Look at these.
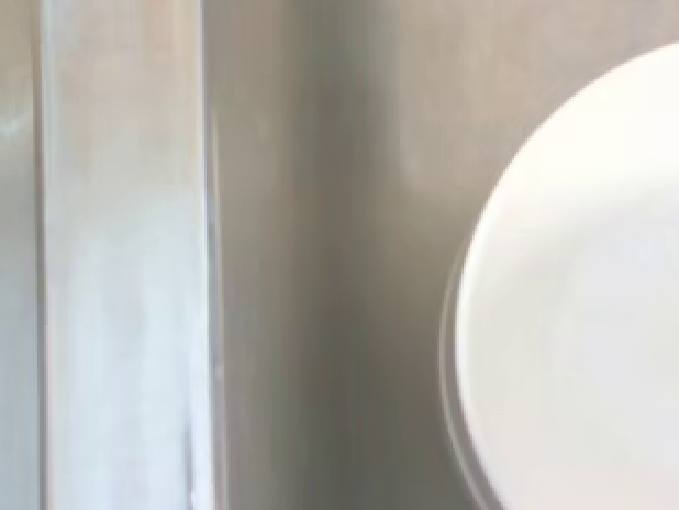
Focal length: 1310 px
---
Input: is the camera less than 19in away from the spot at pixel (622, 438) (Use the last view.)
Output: Yes.
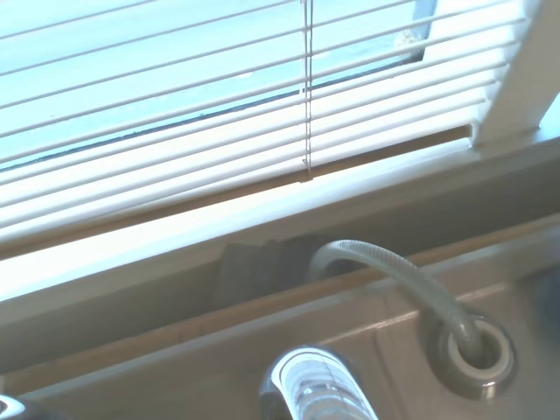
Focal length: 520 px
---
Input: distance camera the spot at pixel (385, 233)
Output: About 20.3in.
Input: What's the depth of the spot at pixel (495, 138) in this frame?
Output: About 19.3in.
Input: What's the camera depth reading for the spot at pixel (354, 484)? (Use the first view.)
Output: About 17.0in.
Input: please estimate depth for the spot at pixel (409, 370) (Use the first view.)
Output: About 17.4in.
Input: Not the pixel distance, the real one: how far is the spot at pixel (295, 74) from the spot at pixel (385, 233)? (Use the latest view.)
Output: About 7.8in.
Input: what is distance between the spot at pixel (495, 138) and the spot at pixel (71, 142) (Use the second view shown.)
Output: About 14.4in.
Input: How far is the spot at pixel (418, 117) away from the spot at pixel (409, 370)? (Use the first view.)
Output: About 3.4in.
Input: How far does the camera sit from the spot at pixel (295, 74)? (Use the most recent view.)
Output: About 15.2in.
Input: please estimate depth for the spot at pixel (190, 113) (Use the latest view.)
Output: About 14.5in.
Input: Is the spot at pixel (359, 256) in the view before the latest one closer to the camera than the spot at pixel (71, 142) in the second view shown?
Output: No.
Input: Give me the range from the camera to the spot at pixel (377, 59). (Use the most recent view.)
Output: About 15.4in.
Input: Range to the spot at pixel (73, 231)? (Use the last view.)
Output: About 16.1in.
